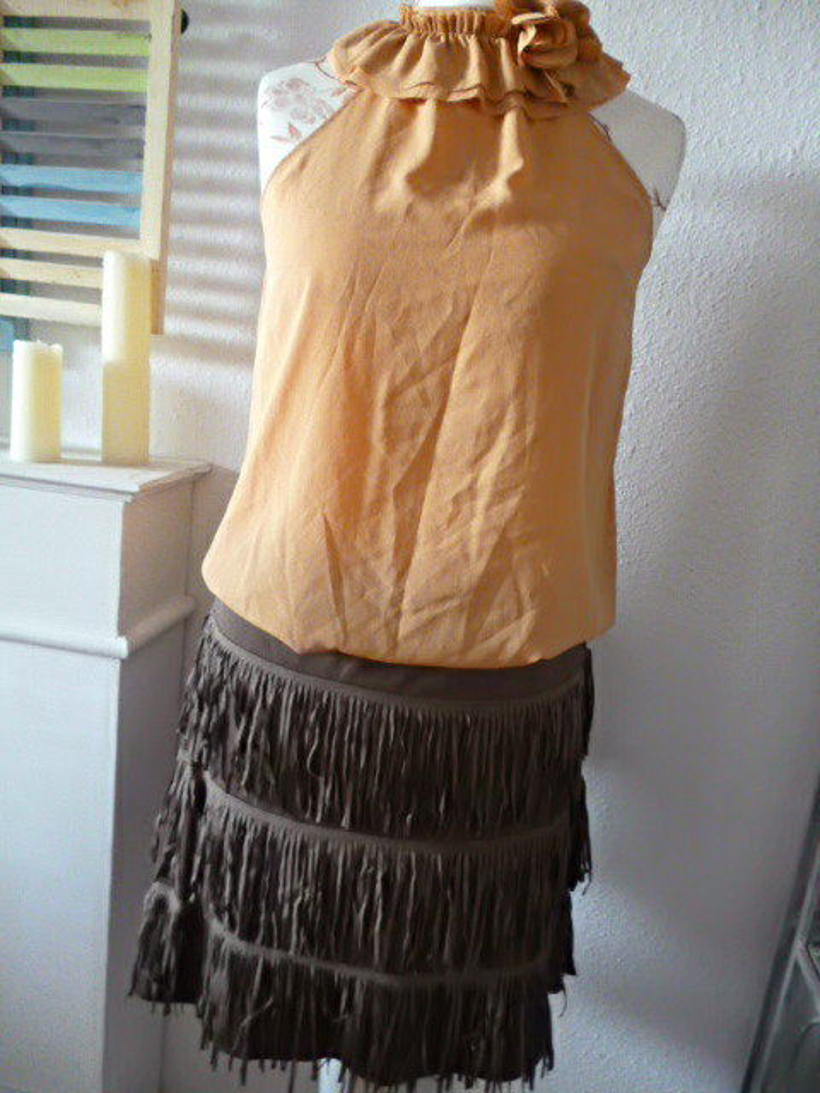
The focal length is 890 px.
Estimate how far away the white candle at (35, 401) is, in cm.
116.2
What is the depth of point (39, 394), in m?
1.13
